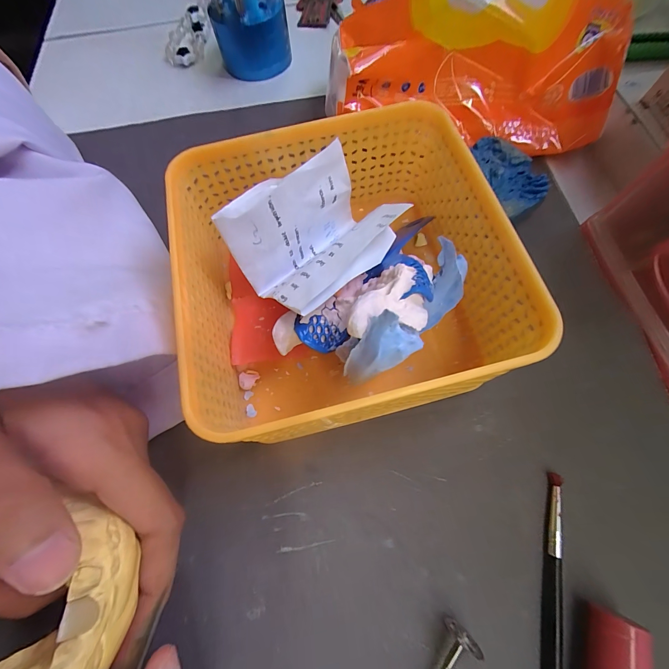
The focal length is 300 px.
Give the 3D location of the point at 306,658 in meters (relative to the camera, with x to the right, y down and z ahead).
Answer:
(-0.012, 0.132, 0.124)

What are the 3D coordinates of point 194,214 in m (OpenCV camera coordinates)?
(-0.070, -0.060, 0.152)

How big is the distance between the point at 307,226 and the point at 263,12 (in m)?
0.199

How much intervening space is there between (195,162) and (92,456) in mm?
128

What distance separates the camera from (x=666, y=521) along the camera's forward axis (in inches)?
5.37

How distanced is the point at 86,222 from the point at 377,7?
199mm

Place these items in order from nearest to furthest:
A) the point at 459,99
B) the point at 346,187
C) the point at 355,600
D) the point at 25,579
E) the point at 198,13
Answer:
1. the point at 25,579
2. the point at 355,600
3. the point at 346,187
4. the point at 459,99
5. the point at 198,13

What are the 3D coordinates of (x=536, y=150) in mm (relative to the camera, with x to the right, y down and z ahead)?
(133, -121, 200)

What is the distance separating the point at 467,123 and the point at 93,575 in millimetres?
287

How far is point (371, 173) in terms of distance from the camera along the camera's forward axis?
6.80 inches

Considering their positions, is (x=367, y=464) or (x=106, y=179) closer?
(x=367, y=464)

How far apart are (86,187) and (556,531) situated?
0.933ft

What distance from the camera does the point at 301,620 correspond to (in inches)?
5.05

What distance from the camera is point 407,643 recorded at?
0.123 m

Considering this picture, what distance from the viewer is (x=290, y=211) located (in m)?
0.142

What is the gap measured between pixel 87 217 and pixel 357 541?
0.209 meters

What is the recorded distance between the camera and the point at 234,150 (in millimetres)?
140

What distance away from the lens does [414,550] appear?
0.442 ft

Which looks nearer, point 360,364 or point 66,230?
point 360,364

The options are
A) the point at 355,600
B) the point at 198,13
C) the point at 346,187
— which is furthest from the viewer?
the point at 198,13

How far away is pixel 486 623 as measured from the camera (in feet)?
0.409

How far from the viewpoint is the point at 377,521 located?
0.140 meters

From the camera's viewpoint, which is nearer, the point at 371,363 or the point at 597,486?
the point at 371,363
